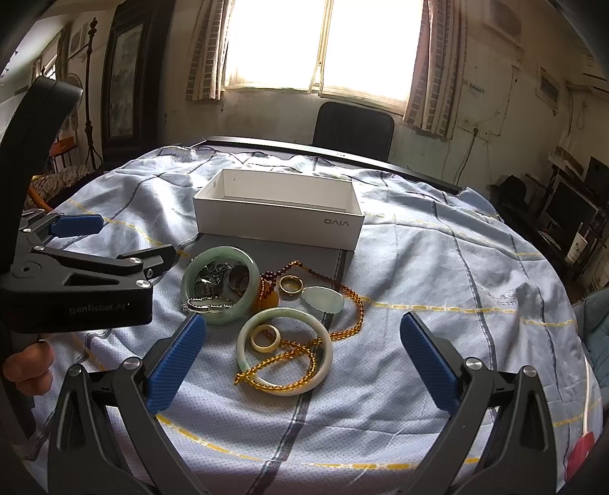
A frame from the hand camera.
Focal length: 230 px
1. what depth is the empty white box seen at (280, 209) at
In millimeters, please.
234 mm
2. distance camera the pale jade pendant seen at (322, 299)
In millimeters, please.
200 mm
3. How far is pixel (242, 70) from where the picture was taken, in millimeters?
1126 mm
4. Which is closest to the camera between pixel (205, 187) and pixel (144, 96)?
pixel (205, 187)
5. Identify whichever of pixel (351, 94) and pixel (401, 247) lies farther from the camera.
pixel (351, 94)
